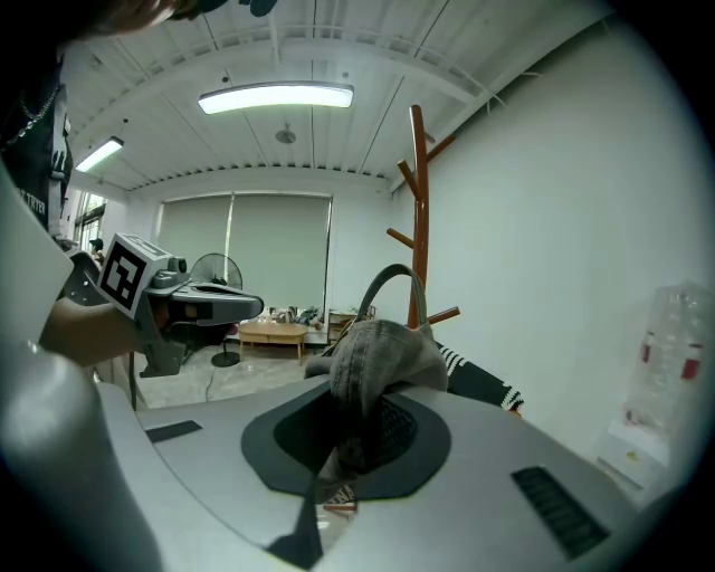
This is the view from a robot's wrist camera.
The depth of pixel column 308, row 171 is 2.44 m.
Comparing pixel column 469, row 280 with pixel column 232, row 301, the nearer to the camera is pixel column 232, row 301.
Between pixel column 304, row 234 and pixel column 469, row 280, the distance is 2.49 m.
Between pixel column 308, row 171 and pixel column 232, row 301, the distance is 3.09 m.
In this photo, of pixel column 456, row 179 and pixel column 382, row 193, the more distant one is pixel column 382, row 193.
The depth of pixel column 304, row 234 is 2.72 m.
From the viewpoint of this photo, pixel column 382, row 246 is 2.83 m away.
